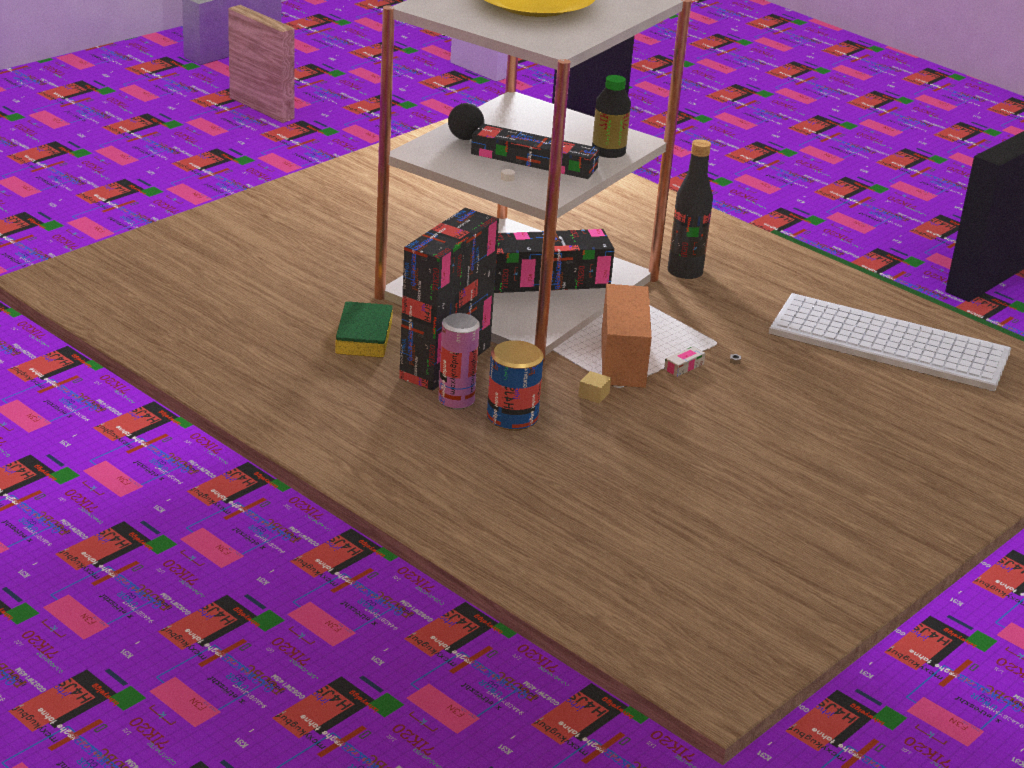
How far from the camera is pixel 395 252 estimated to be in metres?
3.044

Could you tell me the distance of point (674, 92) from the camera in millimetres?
2842

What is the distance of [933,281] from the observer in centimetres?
482.8

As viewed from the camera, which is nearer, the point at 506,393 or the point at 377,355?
the point at 506,393

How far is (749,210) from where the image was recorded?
16.820 ft

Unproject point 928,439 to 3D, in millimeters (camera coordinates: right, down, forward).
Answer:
(603, 80, 2651)

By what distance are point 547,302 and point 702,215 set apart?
0.397 m

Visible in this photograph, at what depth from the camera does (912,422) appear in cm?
268.9

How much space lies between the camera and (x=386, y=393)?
266.3 centimetres

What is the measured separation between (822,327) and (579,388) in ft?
1.476

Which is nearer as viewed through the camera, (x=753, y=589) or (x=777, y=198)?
(x=753, y=589)

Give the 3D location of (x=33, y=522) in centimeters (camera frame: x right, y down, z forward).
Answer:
(-95.9, 27.8, 366.7)

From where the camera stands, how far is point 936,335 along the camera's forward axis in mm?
2885

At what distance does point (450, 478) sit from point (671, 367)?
0.450 metres

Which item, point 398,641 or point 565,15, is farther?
point 398,641

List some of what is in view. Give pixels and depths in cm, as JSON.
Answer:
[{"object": "block", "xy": [594, 387], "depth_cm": 266.7}, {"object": "can", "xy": [458, 361], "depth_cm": 259.1}]

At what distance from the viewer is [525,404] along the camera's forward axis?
2576mm

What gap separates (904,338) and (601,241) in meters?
0.502
